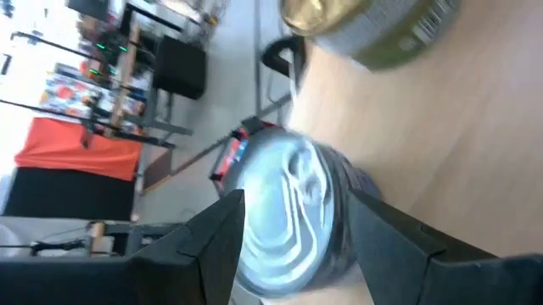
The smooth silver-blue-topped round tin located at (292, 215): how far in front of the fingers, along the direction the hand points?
~1.4 cm

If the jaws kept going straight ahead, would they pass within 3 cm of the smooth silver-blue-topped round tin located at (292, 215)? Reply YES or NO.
YES

